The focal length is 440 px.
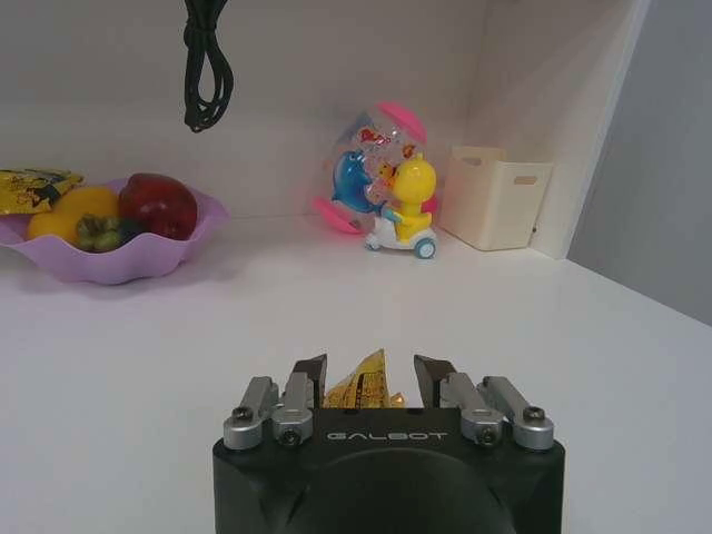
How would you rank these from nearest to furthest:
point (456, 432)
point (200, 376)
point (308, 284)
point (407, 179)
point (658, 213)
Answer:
point (456, 432) < point (200, 376) < point (308, 284) < point (407, 179) < point (658, 213)

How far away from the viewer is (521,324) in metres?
0.421

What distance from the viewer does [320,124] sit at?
61.5 cm

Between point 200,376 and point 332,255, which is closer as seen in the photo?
point 200,376

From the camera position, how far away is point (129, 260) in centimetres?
38.1

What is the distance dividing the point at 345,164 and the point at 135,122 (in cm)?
25.5

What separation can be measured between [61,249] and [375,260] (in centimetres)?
31.9

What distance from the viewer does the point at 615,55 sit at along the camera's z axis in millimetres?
501

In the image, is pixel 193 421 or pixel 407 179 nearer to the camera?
pixel 193 421

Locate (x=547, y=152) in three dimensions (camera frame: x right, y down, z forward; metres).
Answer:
(0.271, -0.161, 0.594)

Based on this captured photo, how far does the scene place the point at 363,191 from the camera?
55.0 centimetres

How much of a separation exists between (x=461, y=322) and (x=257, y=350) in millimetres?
193

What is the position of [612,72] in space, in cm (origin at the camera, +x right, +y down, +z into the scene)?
(30.9, -23.3, 50.7)

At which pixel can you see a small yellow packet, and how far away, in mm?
(361, 384), 227 mm

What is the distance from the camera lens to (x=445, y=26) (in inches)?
24.97

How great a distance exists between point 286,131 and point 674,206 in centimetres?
59.8

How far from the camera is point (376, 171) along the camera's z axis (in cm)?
54.2

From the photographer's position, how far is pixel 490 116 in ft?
2.212
